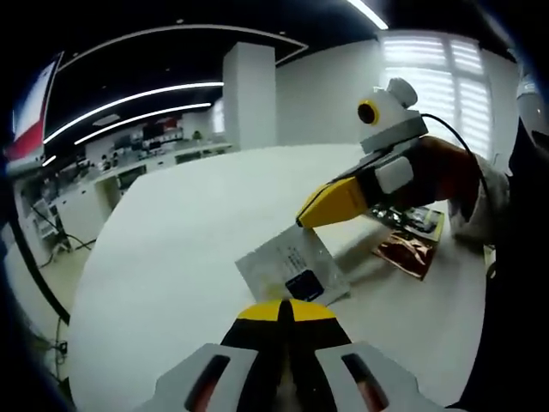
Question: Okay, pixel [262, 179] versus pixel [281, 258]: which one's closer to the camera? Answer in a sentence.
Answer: Comparing pixel [262, 179] and pixel [281, 258], the smaller distance from the camera belongs to pixel [281, 258].

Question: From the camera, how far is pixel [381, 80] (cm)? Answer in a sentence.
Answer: Pixel [381, 80] is at a depth of 175 cm.

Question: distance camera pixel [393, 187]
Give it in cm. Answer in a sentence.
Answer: In camera coordinates, pixel [393, 187] has a depth of 12 cm.

